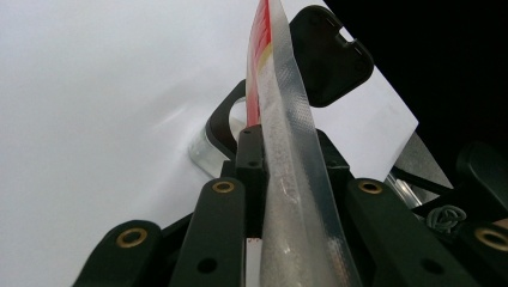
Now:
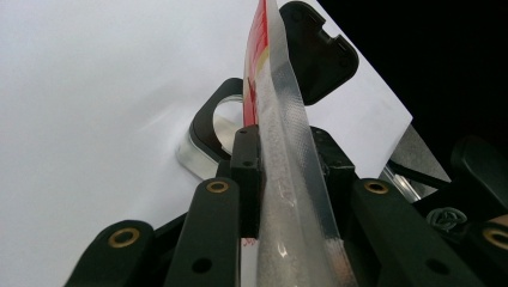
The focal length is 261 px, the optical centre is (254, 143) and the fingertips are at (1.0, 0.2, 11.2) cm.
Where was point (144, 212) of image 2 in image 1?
[157, 208]
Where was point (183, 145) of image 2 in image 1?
[198, 143]
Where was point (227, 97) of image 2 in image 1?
[243, 97]
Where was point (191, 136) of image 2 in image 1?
[206, 135]
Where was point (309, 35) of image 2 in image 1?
[326, 38]
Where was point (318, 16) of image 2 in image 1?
[335, 20]
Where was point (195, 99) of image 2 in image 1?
[208, 99]
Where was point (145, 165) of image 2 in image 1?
[159, 162]
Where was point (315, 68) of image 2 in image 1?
[329, 70]
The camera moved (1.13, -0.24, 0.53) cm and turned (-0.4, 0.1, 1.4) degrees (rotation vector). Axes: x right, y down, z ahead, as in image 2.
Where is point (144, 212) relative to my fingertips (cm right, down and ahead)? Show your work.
In image 1: (157, 208)
Lens distortion: small
Without the rotation = (157, 208) rotated by (0.4, -0.1, -1.4) degrees = (158, 208)
Shift in x = 158 − 144 = 14 px
Pixels from centre = 158 − 254 = -96 px
Depth = (focal length × move right − pixels from centre × move ahead) ÷ shift = (261 × 1.13 − (-96) × 0.53) ÷ 14 = (294.93 − (-50.88)) ÷ 14 = 345.81 ÷ 14 = 24.7 cm
Right of the camera = (x − centre x) × depth ÷ focal length = (144 − 254) × 24.7 ÷ 261 = -10.4 cm
Down from the camera = (y − centre y) × depth ÷ focal length = (212 − 143) × 24.7 ÷ 261 = 6.5 cm
Offset = (right, down, depth) − fingertips = (-10.4, 6.5, 24.7) − (1.0, 0.2, 11.2) = (-11.4, 6.3, 13.5) cm
Would closing now pinch that exact spot? no
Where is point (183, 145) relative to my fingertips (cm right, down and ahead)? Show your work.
In image 1: (198, 143)
Lens distortion: small, but the shift is too small to rely on once the turn is undone
Depth by eye ≈ 23.7 cm
Right of the camera = (x − centre x) × depth ÷ focal length = (183 − 254) × 23.7 ÷ 261 = -6.4 cm
Down from the camera = (y − centre y) × depth ÷ focal length = (145 − 143) × 23.7 ÷ 261 = 0.2 cm
Offset = (right, down, depth) − fingertips = (-6.4, 0.2, 23.7) − (1.0, 0.2, 11.2) = (-7.4, 0.0, 12.5) cm
Would closing now pinch that exact spot? no
